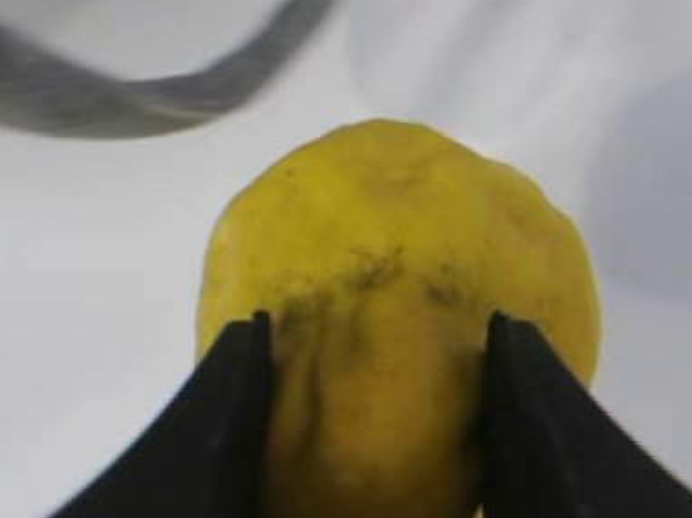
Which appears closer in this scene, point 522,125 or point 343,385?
point 343,385

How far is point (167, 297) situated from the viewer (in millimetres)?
266

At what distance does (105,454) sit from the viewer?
27.0 cm

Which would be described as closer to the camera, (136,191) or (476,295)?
(476,295)

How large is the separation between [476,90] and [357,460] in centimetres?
18.1

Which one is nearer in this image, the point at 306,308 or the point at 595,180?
the point at 306,308

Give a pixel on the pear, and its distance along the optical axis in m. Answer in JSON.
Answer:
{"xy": [396, 345], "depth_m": 0.108}

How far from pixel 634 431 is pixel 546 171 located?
8.3cm

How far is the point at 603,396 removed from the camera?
0.273m

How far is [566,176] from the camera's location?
26.7 cm

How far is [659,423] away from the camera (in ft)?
0.902

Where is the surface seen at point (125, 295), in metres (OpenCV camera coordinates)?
(-0.064, 0.010, 0.266)

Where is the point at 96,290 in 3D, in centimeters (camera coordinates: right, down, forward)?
(-7.2, 0.9, 26.6)

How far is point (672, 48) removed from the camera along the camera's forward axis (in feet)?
0.867

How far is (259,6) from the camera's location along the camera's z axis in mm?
260

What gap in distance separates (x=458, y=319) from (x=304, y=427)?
0.96 inches

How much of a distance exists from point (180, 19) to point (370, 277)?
172mm

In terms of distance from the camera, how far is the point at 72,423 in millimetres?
268
